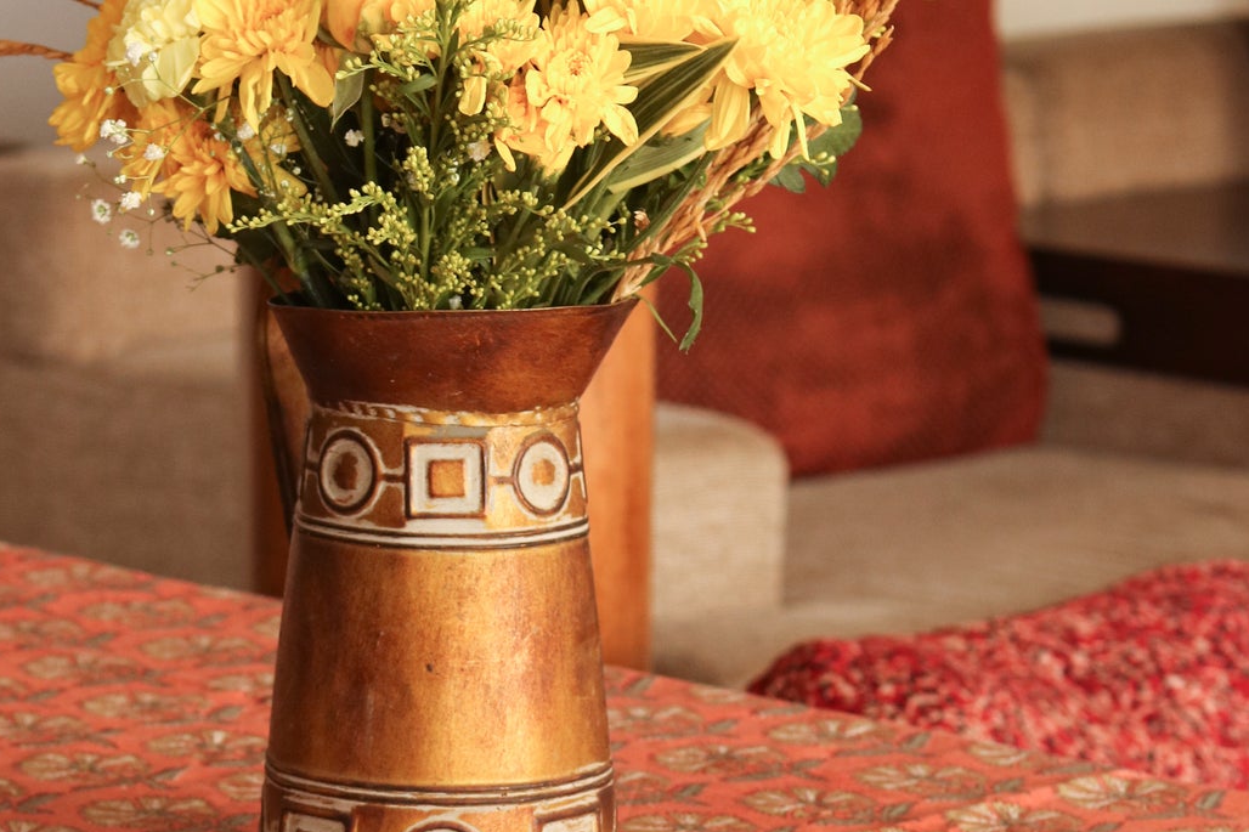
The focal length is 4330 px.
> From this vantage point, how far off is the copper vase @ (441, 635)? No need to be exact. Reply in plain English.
About 1.7 m.
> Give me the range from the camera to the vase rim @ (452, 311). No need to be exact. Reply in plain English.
Close to 1.7 m.
